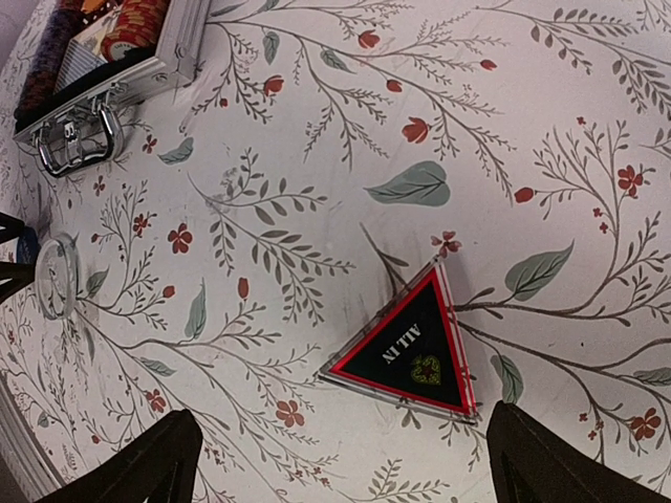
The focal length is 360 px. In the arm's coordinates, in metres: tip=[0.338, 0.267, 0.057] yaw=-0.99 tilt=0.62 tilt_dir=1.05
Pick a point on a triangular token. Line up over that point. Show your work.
Triangular token: pixel (406, 356)
Where the gripper would land: (376, 388)
Gap right in the image: about 0.012 m
Gap up in the image: about 0.014 m
Image right, in the arm's axes = (cos(yaw), sin(yaw)) = (cos(-0.99), sin(-0.99)) = (0.549, -0.836)
Image up, in the arm's axes = (-sin(yaw), cos(yaw)) = (0.836, 0.549)
Move = gap right * image right + gap up * image up = 0.012 * (0.549, -0.836) + 0.014 * (0.836, 0.549) = (0.018, -0.002) m
New position = tip + move = (0.338, 0.267) + (0.018, -0.002) = (0.356, 0.265) m
Length of the move = sqrt(0.018^2 + (-0.002)^2) = 0.018 m
Lined up before the move (within 0.02 m)? 0.018 < 0.02, so yes
